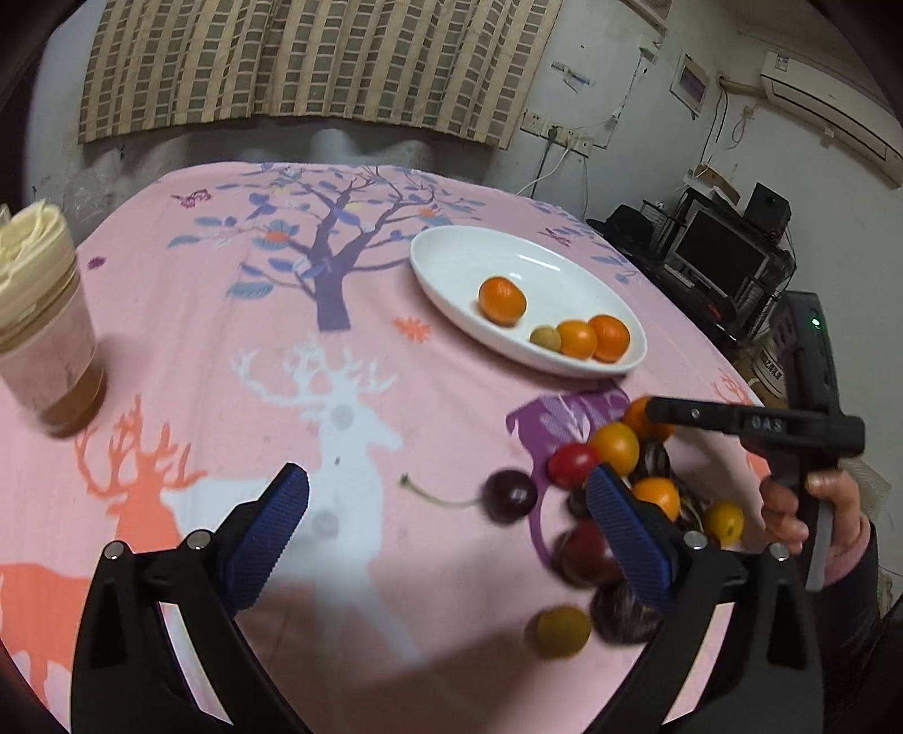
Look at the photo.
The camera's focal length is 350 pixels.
is the dark cherry at 509,493 over 4.5 cm wide
Return a boolean.
Answer: False
What's the z-distance of the dark cherry at 509,493 from the camera? Use a full sentence.
Answer: The dark cherry at 509,493 is at a depth of 16.5 cm.
Depth-wise, the white oval plate at 452,261 or the orange at 503,301: which comes first? Use a full sentence.
Answer: From the camera's viewpoint, the closer of the white oval plate at 452,261 and the orange at 503,301 is the orange.
